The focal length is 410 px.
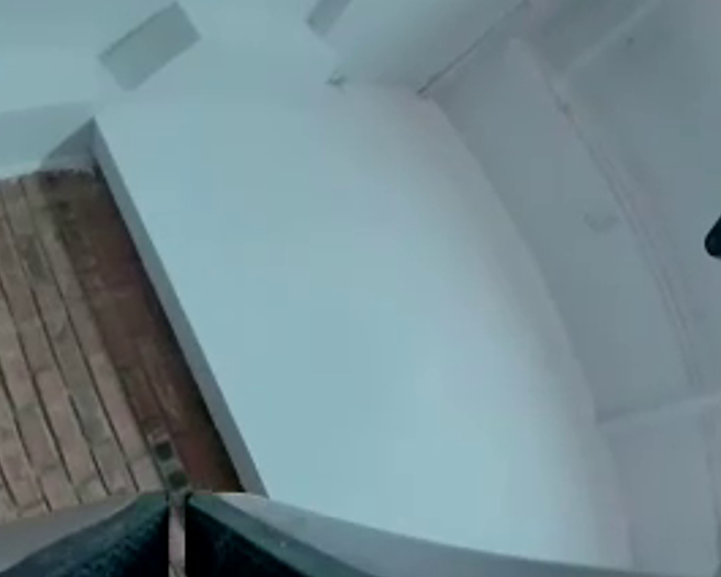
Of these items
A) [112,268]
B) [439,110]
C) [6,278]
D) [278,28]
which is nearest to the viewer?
[6,278]

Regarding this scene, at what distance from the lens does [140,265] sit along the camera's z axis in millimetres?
801

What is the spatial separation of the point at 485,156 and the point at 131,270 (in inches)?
62.86

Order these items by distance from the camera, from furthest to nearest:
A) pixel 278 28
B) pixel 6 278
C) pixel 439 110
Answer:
pixel 439 110 > pixel 278 28 > pixel 6 278

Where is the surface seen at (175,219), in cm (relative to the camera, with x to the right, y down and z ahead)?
(-35.3, -14.2, 74.5)

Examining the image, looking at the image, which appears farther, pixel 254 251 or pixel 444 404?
pixel 444 404

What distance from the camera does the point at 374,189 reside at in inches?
49.31

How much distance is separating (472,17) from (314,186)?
1035mm

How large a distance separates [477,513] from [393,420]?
38.8 cm

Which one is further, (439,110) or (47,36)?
(439,110)

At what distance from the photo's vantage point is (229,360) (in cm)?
71.9

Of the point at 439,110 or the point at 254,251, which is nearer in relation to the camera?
the point at 254,251

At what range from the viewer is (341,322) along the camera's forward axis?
0.948m

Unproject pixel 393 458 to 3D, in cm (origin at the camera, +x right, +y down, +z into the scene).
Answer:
(8.7, 37.0, 91.4)

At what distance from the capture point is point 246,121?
100.3cm

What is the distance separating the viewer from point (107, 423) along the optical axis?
632 mm

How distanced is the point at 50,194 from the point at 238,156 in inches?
17.83

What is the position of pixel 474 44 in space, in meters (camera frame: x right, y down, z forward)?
(0.545, -1.005, 1.719)

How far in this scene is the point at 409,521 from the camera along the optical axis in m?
0.890

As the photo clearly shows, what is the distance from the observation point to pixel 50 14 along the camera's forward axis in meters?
0.550

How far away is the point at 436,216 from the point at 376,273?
1.470 feet

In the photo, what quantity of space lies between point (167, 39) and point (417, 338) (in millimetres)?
930

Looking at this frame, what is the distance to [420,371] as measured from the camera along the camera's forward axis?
107.9 centimetres
